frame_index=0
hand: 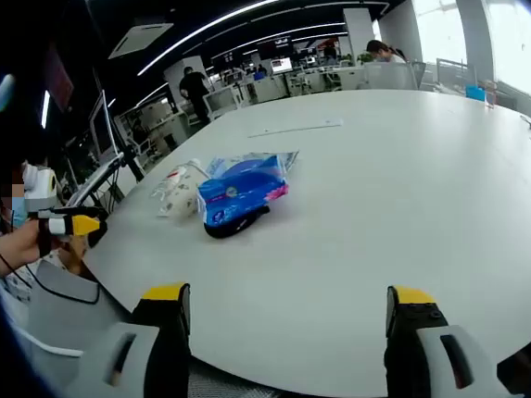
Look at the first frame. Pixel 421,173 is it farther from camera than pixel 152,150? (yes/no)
No.
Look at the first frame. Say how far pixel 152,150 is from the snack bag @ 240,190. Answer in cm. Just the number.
486.2
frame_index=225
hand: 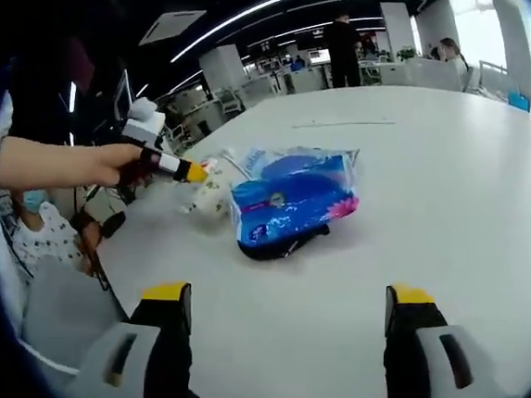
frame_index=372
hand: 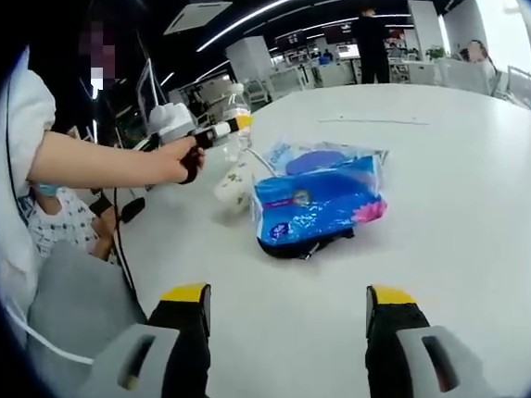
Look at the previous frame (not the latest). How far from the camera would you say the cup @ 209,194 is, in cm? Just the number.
26.4
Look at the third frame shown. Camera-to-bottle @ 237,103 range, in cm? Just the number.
36.6
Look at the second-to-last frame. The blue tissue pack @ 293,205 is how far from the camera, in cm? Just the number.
21.0
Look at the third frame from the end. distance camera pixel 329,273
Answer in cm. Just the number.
18.8
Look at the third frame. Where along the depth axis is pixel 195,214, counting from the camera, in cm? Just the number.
34.7
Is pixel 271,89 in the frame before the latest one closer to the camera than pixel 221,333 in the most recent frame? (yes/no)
No.
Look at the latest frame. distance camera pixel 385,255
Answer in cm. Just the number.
15.6
